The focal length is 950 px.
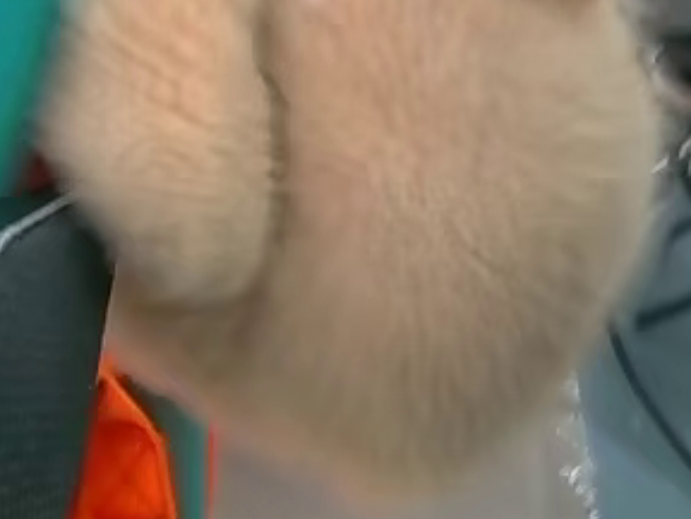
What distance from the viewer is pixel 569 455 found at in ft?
1.37

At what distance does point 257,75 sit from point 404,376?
0.109 feet

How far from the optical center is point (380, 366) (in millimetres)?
97

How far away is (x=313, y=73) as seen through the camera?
0.303ft

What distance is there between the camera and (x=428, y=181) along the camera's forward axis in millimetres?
93

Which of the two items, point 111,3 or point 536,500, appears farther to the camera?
point 536,500

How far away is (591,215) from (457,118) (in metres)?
0.02

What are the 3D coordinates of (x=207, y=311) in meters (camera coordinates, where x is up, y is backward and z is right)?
(-0.005, -0.098, -0.014)

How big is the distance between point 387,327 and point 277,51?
1.16 inches

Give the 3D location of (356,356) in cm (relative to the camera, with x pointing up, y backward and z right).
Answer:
(-1.0, -9.7, 0.1)

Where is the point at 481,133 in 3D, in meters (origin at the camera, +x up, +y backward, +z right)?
(0.013, -0.094, 0.014)

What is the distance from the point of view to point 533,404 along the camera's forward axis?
0.10 meters

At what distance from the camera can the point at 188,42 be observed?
87 millimetres

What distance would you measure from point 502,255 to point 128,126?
0.04 meters

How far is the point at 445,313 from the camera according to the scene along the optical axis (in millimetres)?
95

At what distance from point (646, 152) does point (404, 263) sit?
0.090ft

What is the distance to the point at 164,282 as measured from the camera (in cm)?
9.1

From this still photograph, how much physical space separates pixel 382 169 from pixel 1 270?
37mm

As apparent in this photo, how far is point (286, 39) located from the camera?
3.63 inches
